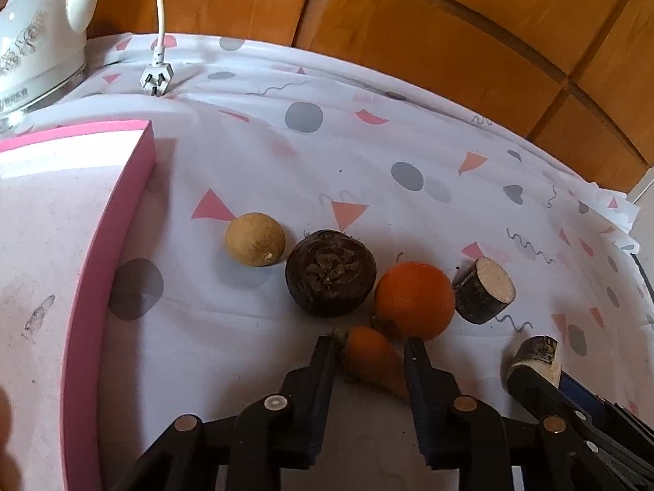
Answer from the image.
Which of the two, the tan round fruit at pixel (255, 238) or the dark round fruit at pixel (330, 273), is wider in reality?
the dark round fruit
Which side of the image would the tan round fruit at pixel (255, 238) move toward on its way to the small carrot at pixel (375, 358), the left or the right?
right
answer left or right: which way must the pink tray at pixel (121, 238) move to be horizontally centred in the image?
right
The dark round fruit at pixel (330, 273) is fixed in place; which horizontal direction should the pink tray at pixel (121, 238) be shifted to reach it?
right
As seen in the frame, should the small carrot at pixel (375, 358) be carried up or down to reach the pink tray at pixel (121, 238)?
up
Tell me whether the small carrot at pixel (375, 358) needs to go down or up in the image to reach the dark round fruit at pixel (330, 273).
up
